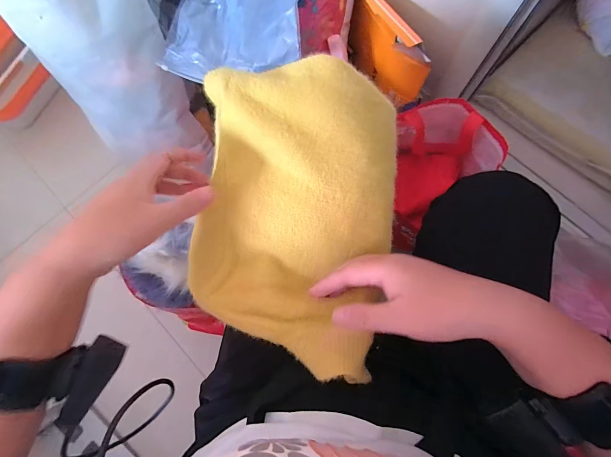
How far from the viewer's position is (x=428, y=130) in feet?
1.957

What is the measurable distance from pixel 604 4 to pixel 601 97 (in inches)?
8.17

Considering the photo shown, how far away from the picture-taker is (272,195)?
12.58 inches

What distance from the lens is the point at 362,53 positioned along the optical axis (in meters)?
0.701

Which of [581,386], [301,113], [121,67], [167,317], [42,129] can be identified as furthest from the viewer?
[42,129]

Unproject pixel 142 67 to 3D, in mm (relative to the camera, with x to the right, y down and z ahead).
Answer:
(-297, -294, 581)

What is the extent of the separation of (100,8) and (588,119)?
0.917 m

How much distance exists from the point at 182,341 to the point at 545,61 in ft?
3.504

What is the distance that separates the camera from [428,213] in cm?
46.8

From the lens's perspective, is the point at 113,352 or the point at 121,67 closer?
the point at 113,352

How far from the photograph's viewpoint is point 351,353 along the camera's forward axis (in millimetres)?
294

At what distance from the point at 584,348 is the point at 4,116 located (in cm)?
124.7

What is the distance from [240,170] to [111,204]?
0.124 m

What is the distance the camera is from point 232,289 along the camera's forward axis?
0.329 metres

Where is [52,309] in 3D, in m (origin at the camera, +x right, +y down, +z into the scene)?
(-0.196, 0.062, 0.246)

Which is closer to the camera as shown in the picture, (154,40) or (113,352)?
(113,352)

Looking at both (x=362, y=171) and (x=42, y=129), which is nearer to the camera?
(x=362, y=171)

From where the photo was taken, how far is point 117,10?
50.9 cm

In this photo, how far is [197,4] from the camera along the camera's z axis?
57.5cm

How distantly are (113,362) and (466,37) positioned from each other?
0.693 meters

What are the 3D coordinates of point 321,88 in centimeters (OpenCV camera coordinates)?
(1.6, -13.3, 30.2)

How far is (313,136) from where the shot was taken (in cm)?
30.6

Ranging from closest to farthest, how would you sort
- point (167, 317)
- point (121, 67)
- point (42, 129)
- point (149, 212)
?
point (149, 212) < point (121, 67) < point (167, 317) < point (42, 129)
